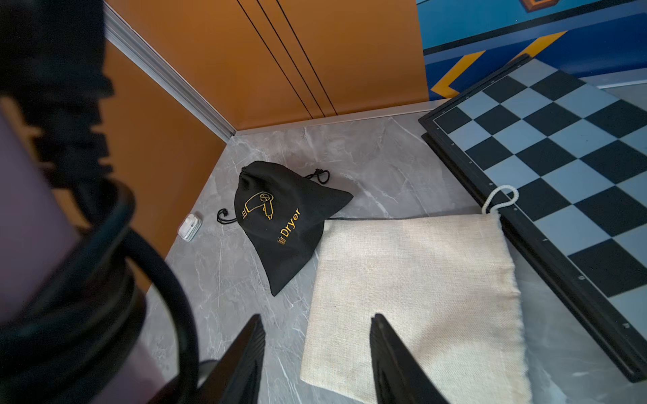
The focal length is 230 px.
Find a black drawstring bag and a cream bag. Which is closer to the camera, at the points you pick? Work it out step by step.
Black drawstring bag: pixel (284, 206), depth ≈ 36.6 cm
Cream bag: pixel (428, 271), depth ≈ 28.8 cm
Compare the depths: 28.8 < 36.6
Closer: cream bag
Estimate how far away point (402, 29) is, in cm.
34.8
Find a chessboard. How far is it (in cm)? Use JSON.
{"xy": [533, 131], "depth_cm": 26.5}
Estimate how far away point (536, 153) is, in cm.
25.4
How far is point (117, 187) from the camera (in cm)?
5.2
